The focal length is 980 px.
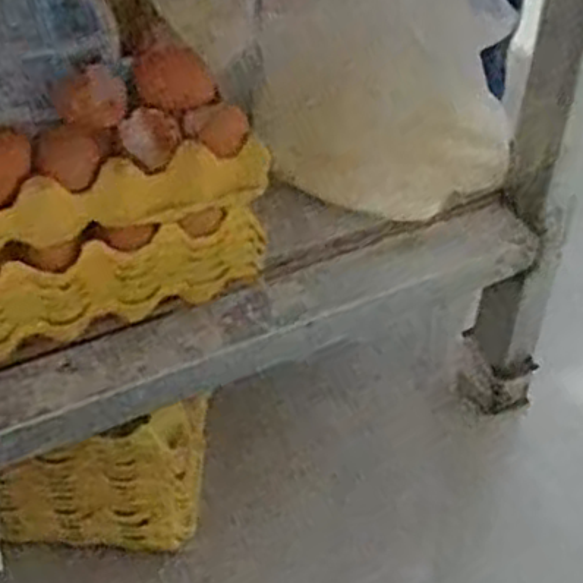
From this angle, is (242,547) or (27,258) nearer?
(27,258)

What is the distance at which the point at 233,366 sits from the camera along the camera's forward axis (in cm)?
74.8

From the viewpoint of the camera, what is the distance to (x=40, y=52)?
2.205 ft

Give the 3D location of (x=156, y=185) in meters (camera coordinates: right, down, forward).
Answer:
(-0.089, -0.070, 0.655)

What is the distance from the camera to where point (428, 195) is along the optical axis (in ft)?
2.743

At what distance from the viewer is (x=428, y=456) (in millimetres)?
981

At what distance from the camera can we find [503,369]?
95.1cm

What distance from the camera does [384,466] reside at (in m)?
0.983

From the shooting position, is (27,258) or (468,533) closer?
(27,258)

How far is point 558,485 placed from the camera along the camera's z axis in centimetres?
97.7

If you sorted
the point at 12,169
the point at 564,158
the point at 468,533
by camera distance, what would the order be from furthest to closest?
the point at 468,533
the point at 564,158
the point at 12,169

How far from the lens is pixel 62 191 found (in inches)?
24.73

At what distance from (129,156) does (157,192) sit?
0.096ft

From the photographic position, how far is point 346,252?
810mm

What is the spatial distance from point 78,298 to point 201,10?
50.1cm

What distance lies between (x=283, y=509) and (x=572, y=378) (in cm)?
33.9

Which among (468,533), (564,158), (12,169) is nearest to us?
(12,169)

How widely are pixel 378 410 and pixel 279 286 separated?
25.4 centimetres

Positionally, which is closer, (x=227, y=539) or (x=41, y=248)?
(x=41, y=248)

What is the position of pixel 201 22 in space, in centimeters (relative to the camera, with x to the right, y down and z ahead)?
(-9.5, -28.7, 106.2)

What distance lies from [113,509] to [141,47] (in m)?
0.365

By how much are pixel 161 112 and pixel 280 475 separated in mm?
436

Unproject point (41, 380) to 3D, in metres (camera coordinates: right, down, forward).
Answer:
(-0.176, 0.063, 0.707)
